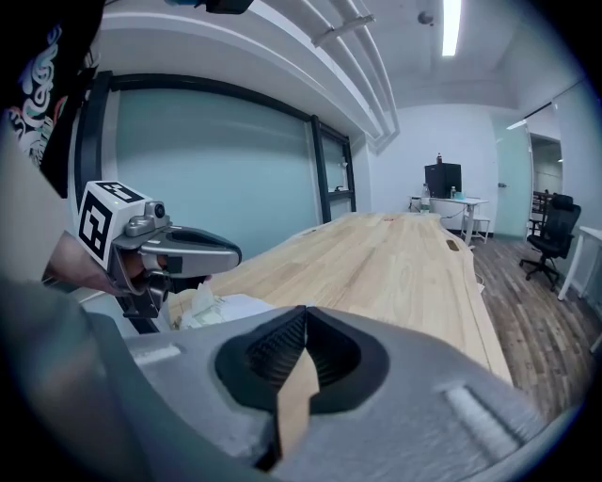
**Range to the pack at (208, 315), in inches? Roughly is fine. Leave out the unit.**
7

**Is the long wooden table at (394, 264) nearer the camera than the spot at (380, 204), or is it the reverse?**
long wooden table at (394, 264)

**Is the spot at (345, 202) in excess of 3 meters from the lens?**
no

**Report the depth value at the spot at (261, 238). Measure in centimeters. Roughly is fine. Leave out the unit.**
105

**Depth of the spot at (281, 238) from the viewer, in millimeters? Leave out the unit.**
1215

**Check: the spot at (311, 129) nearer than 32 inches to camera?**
no

